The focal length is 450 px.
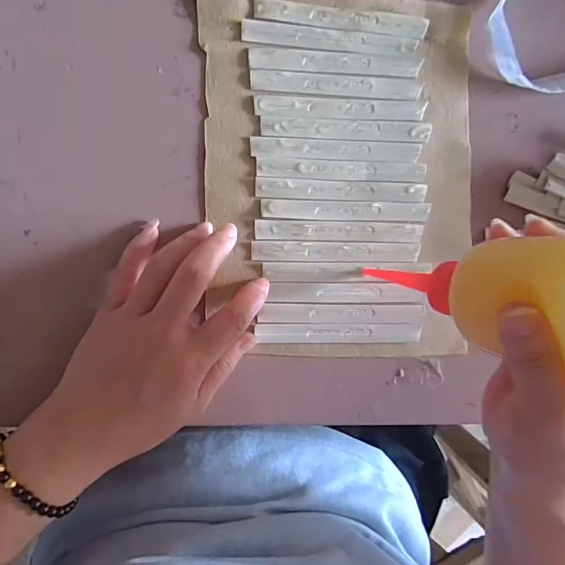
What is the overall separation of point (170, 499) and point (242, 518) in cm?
5.2

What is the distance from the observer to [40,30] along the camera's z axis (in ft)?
0.88

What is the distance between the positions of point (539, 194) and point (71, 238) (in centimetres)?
31.5

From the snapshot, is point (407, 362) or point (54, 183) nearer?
point (54, 183)

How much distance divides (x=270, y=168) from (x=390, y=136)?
8.5cm

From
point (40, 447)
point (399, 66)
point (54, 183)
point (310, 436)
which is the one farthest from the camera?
point (310, 436)

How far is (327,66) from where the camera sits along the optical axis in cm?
30.0

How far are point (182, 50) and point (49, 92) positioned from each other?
87mm

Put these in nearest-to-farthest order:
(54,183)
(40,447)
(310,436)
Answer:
(40,447), (54,183), (310,436)

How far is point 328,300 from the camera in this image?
0.30 metres

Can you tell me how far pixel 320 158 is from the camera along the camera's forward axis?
0.989ft

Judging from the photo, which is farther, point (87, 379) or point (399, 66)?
point (399, 66)

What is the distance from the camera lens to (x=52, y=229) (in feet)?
0.90

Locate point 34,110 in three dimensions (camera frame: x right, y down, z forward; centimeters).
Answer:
(-15.3, -10.6, 26.8)

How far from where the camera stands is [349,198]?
30.6cm

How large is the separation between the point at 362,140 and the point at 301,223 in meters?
0.07

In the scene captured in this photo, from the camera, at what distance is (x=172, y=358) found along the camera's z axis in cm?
24.4

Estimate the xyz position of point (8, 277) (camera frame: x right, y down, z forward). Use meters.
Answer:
(-0.170, -0.003, 0.267)

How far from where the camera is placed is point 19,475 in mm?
230

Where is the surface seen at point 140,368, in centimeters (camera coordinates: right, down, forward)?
(-7.9, 4.7, 24.1)

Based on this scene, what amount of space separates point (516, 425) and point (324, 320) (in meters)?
0.13

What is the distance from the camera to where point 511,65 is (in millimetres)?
316
